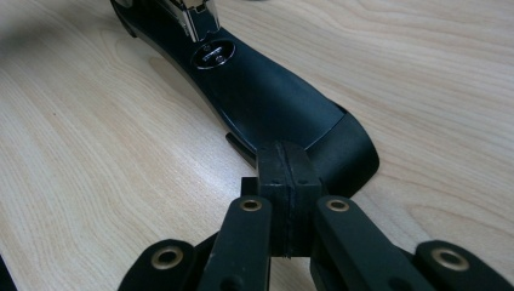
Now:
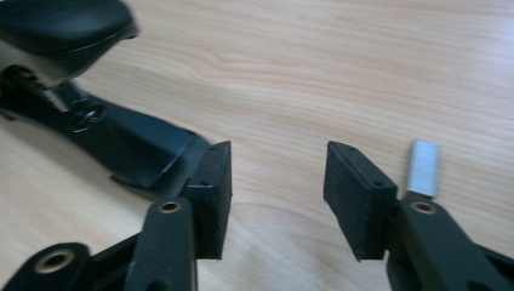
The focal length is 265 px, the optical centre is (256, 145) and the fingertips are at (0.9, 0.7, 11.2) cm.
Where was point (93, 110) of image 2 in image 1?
[220, 47]
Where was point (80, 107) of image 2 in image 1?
[210, 39]
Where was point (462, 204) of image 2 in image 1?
out of view
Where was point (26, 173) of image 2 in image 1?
[139, 116]
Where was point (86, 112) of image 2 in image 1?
[214, 47]
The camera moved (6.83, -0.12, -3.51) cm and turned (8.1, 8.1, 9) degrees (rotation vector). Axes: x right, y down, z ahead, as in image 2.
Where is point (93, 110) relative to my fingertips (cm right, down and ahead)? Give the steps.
Same point in image 1: (220, 47)
Lens distortion: small
Without the rotation = (220, 47) rotated by (-8.1, -8.1, -9) degrees = (171, 95)
Parallax in x = 171 - 93 = 78 px
Pixels from centre = 171 - 256 = -85 px
Depth = (focal length * move right - pixels from centre * move ahead) / parallax = (265 * 6.83 - (-85) * (-3.51)) / 78 = (1809.95 - 298.35) / 78 = 1511.6 / 78 = 19.4 cm
Right of the camera = (x - centre x) * depth / focal length = (93 - 256) * 19.4 / 265 = -11.9 cm
Down from the camera = (y - centre y) * depth / focal length = (110 - 145) * 19.4 / 265 = -2.6 cm
Offset = (right, down, depth) - fingertips = (-11.9, -2.6, 19.4) - (0.9, 0.7, 11.2) = (-12.8, -3.3, 8.2) cm
Between the fingers? no
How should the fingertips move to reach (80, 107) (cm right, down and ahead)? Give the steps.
Same point in image 1: (210, 39)
Lens distortion: small
Without the rotation = (210, 39) rotated by (-8.1, -8.1, -9) degrees = (160, 88)
Parallax in x = 160 - 80 = 80 px
Pixels from centre = 160 - 256 = -96 px
Depth = (focal length * move right - pixels from centre * move ahead) / parallax = (265 * 6.83 - (-96) * (-3.51)) / 80 = (1809.95 - 336.96) / 80 = 1472.99 / 80 = 18.4 cm
Right of the camera ~ -12.4 cm
Down from the camera ~ -2.7 cm
Offset = (right, down, depth) - fingertips = (-12.4, -2.7, 18.4) - (0.9, 0.7, 11.2) = (-13.3, -3.4, 7.2) cm
Between the fingers? no
